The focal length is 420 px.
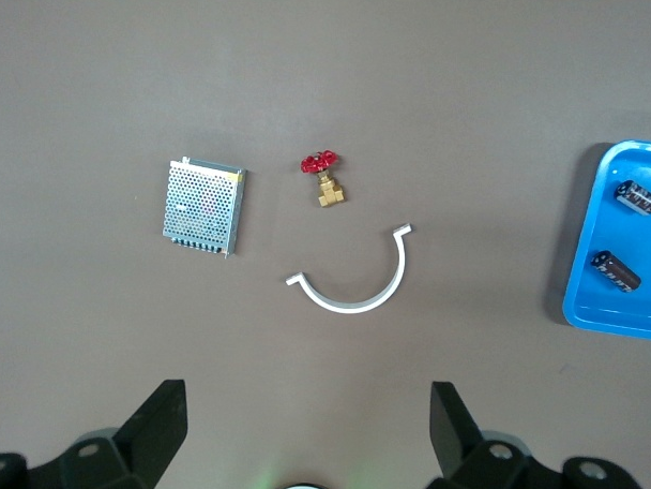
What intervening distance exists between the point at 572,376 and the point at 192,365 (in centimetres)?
60.6

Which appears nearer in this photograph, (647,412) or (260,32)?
(260,32)

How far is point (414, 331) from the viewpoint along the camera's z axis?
0.64 m

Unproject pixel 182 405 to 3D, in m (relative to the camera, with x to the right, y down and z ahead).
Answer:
(-0.052, 0.059, 0.151)

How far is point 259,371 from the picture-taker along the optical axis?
679 mm

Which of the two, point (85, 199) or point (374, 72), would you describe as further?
point (85, 199)

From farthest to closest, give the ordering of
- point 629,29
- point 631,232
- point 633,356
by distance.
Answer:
point 633,356 > point 631,232 > point 629,29

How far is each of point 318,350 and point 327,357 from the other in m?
0.02

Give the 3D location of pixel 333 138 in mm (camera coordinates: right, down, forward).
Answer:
(12, -151, 595)

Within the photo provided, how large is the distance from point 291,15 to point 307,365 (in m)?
0.52

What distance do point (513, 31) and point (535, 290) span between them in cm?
36.1

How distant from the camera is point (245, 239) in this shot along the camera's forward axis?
63.8cm

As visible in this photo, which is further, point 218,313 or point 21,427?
point 21,427

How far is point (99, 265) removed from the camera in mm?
671

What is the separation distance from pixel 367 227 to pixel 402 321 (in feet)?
0.51

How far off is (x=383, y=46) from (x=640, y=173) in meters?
0.39

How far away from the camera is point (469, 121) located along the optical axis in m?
0.57

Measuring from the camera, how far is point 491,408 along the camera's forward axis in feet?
2.13

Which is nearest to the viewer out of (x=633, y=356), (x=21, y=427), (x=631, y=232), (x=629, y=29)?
(x=629, y=29)

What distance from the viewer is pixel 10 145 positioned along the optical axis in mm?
647

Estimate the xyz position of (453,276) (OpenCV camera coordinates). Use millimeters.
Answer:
(191, 47, 615)

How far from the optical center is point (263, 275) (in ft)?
2.12

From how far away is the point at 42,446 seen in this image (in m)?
0.75
